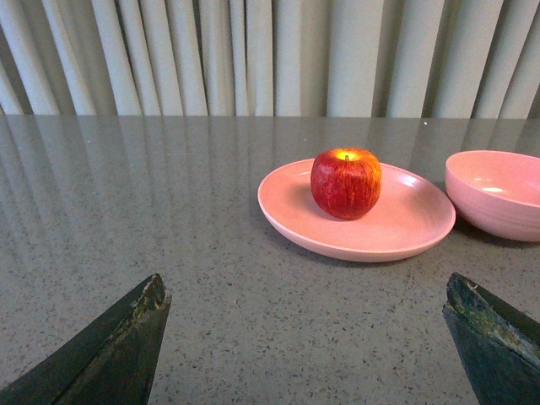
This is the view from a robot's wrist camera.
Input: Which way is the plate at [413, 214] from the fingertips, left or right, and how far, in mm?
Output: right: 143
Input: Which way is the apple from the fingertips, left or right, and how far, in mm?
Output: right: 62
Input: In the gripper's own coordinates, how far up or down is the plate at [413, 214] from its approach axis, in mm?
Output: down: 114
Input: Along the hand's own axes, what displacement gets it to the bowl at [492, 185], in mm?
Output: right: 249, then down: 102, then forward: 270
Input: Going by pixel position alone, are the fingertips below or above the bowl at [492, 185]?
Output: below
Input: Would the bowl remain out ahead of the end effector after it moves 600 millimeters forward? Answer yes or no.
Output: no
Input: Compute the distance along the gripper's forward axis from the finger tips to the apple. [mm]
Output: 206
